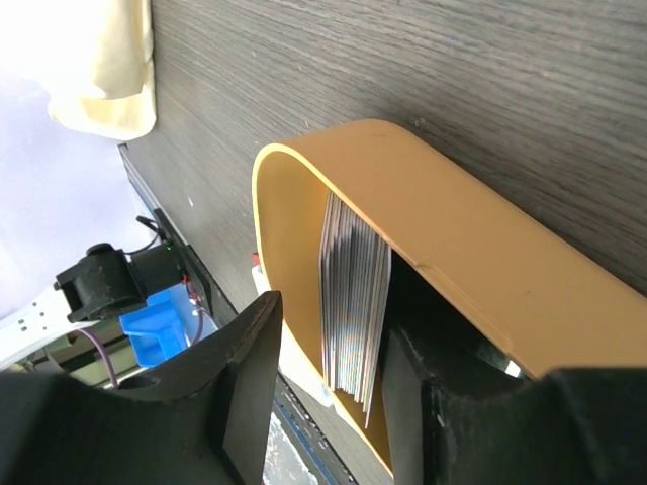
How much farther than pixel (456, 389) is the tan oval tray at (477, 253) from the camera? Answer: about 30 millimetres
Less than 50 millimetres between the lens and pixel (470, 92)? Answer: no
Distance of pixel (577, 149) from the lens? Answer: about 98 millimetres
